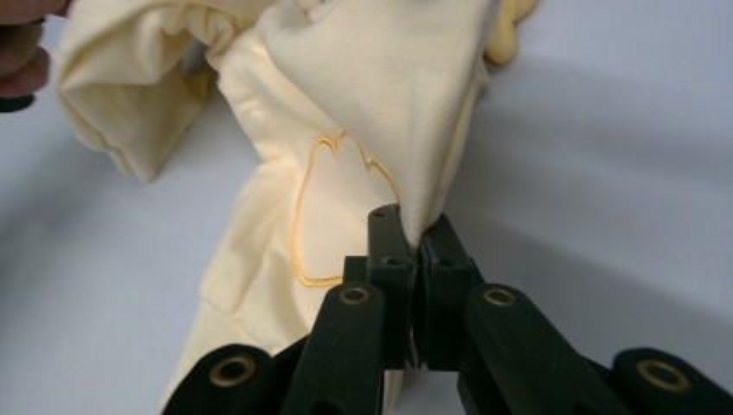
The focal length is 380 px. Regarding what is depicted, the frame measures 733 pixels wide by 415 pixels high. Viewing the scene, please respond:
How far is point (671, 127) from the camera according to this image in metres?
0.12

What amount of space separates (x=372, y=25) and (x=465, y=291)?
2.66 inches

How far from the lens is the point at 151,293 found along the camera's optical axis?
0.19m

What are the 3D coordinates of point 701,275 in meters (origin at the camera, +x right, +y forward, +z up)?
(0.094, 0.105, -0.019)

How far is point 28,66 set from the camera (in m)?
0.20

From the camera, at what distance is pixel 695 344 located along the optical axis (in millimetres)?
99

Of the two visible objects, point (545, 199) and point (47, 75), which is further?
point (47, 75)

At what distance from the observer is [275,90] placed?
0.533 ft

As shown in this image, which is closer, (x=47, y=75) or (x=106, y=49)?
(x=106, y=49)

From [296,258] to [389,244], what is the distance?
0.06 metres

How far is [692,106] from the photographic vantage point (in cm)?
12.5

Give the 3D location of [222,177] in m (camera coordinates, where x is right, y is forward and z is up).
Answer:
(-0.078, 0.204, 0.016)

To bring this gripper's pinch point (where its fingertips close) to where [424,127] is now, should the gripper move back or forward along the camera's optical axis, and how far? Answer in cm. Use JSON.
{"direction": "back", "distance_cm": 2.6}

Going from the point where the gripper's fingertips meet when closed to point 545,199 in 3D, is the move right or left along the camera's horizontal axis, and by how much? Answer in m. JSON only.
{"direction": "right", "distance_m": 0.054}

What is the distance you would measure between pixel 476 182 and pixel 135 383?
173mm

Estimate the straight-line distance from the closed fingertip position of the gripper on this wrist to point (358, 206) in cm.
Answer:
2.2

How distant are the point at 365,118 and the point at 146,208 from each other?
181 millimetres

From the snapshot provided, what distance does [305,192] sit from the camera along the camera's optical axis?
15.3 cm

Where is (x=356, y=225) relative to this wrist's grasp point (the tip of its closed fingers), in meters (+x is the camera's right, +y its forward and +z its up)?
(-0.012, 0.016, 0.000)

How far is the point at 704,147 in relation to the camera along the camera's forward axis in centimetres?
11.8

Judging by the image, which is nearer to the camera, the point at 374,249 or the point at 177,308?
the point at 374,249

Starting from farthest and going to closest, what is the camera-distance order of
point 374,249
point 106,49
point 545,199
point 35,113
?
point 35,113, point 106,49, point 545,199, point 374,249

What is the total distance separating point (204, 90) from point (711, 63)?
0.25 m

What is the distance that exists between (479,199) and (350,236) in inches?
2.02

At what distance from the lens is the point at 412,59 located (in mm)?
89

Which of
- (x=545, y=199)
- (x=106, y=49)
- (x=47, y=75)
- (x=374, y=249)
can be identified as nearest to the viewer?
(x=374, y=249)

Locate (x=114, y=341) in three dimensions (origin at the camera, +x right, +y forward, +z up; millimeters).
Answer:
(-125, 185, -67)
